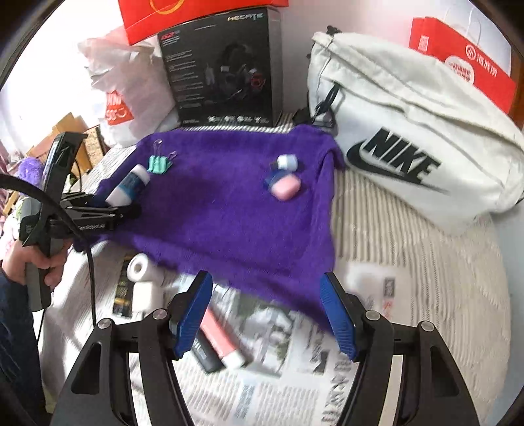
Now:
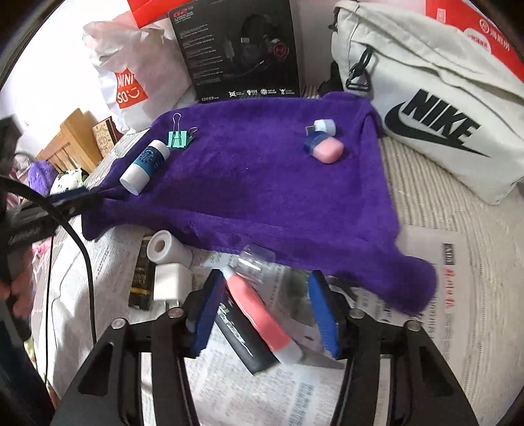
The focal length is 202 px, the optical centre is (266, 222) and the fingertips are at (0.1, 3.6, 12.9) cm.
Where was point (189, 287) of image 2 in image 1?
[161, 303]
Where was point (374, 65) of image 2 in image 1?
[340, 102]
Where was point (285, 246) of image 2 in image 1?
[236, 276]
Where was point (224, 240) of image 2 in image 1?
[189, 267]
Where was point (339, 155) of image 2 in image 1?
[294, 193]
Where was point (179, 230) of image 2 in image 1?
[154, 255]
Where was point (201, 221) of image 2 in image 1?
[170, 251]
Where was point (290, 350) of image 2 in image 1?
[235, 357]
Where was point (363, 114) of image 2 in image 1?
[325, 151]
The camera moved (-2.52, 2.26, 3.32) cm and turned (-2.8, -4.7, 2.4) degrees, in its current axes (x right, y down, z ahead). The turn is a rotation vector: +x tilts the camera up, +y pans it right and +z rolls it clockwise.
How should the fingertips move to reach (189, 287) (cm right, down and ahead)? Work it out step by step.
Match in image 1: (161, 303)
Lens distortion: too large to triangulate
Estimated depth: about 14.8 cm
Right of the camera: about -6.2 cm
Down from the camera: about 5.3 cm
Offset = (right, down, depth) - fingertips = (-6.2, 5.3, 14.8) - (0.1, 3.6, 12.9) = (-6.3, 1.7, 1.9) cm
Would the fingertips close on that exact spot? no
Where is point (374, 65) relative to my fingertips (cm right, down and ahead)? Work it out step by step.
Match in image 1: (340, 102)
Lens distortion: too large to triangulate
Estimated depth: about 15.5 cm
Right of the camera: about 12.5 cm
Down from the camera: about -18.1 cm
Offset = (right, down, depth) - fingertips = (12.5, -18.1, 15.5) - (0.1, 3.6, 12.9) = (12.4, -21.7, 2.6) cm
Would the fingertips close on that exact spot? no
